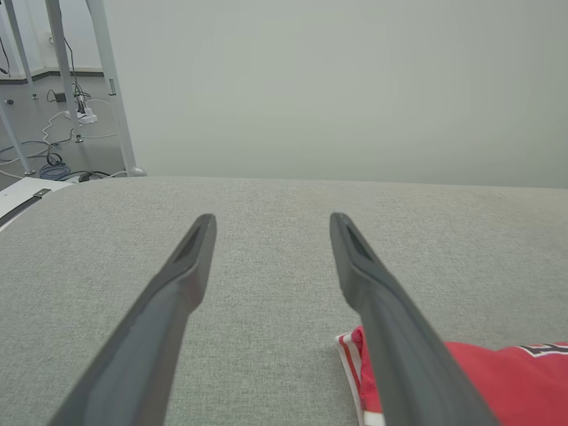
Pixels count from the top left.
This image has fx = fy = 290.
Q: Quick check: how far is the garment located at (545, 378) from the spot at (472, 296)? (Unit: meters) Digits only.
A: 0.089
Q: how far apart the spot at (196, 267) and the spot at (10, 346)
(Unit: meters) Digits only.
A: 0.254
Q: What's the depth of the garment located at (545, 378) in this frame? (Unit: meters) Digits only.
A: 0.211
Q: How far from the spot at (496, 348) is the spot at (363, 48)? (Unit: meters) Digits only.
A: 0.534
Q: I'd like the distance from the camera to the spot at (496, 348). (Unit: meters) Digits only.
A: 0.250
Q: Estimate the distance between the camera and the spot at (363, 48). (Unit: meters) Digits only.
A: 0.560
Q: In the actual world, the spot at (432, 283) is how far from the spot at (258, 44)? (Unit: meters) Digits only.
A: 0.510
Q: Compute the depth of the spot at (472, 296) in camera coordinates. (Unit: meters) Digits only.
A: 0.291
